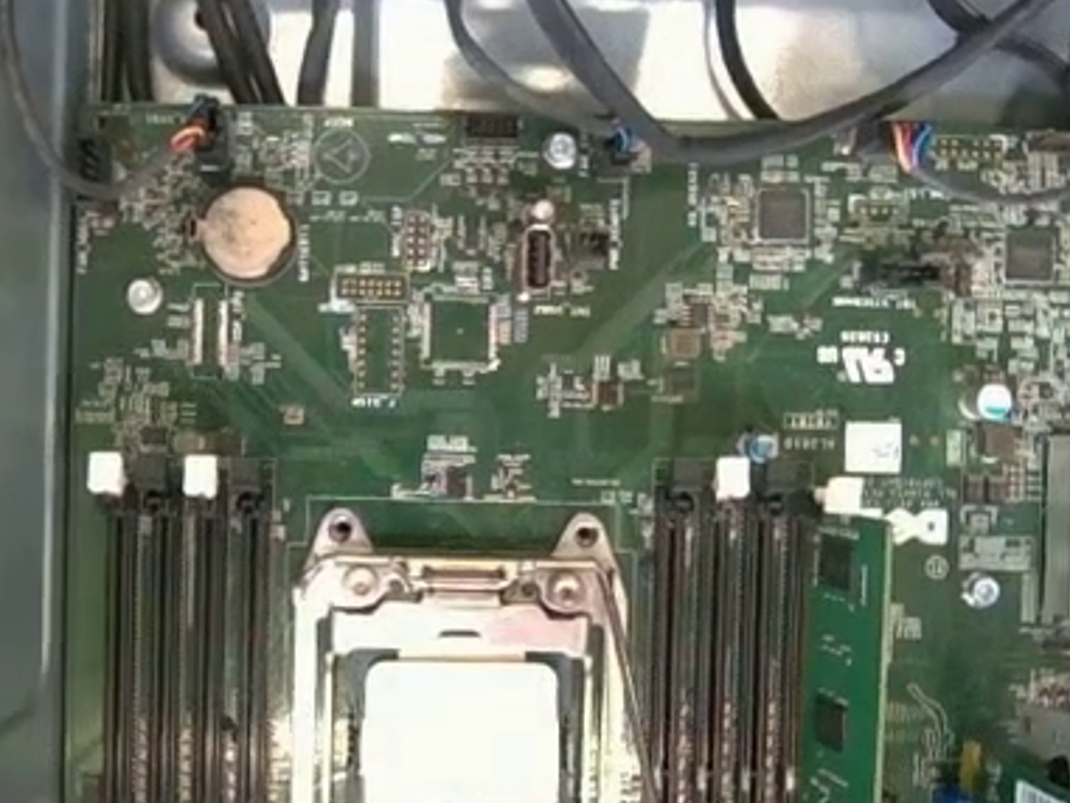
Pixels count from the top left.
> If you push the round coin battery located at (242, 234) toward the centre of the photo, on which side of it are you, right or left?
Left
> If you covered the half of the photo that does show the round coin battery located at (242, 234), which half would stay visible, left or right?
Right
